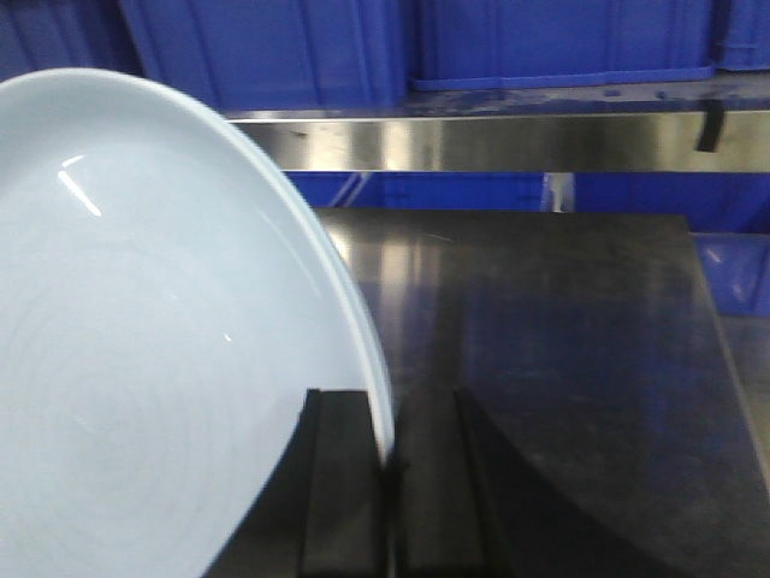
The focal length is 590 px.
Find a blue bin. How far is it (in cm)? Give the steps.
Location: (477, 42)
Endpoints: (420, 45), (709, 45)
Size in pixels = 709 - 420 = 289 px
Actual size ≈ 32.8 cm
Distance from the camera = focal length * actual size / size in pixels = 590 * 32.8 / 289 = 67.0 cm
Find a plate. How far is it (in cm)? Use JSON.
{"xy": [181, 298], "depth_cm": 14.9}
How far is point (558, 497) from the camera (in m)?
0.079
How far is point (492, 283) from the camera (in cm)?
52.0
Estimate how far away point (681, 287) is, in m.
0.481
